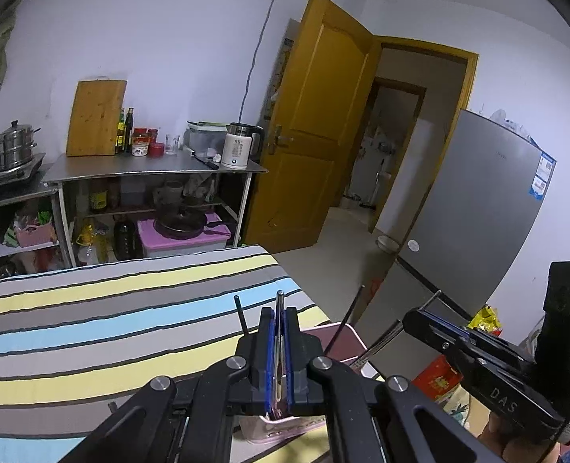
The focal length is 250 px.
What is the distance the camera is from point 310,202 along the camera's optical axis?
1.908 metres

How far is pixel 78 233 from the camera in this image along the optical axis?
1025 mm

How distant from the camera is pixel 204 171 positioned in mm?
1109

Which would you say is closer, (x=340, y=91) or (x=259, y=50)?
(x=259, y=50)

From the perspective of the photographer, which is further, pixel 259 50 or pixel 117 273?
pixel 259 50

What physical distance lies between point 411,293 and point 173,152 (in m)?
1.473

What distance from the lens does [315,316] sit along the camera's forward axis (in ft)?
1.570

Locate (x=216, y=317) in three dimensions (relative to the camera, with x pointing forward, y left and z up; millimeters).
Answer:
(414, 125, -157)

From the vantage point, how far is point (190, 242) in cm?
122.7

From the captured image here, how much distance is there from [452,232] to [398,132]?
9.632 ft

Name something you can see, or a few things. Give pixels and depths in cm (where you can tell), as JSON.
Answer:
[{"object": "yellow door", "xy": [323, 124], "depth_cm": 155.8}, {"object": "pink utensil basket", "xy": [280, 430]}, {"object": "slim metal utensil", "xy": [280, 311]}, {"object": "striped tablecloth", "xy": [105, 331], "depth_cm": 30.1}, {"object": "grey fridge", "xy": [478, 212], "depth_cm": 74.2}, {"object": "steamer pot", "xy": [15, 148]}]

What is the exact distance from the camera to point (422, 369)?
3.147 feet

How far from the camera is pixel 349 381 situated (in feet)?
0.213

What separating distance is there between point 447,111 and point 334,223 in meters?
1.946

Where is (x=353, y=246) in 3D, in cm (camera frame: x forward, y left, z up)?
(247.5, -72.0, -15.2)

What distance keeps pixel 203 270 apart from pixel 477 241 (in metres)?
0.988

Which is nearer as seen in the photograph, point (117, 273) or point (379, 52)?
point (117, 273)

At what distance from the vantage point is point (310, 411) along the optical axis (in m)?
0.064
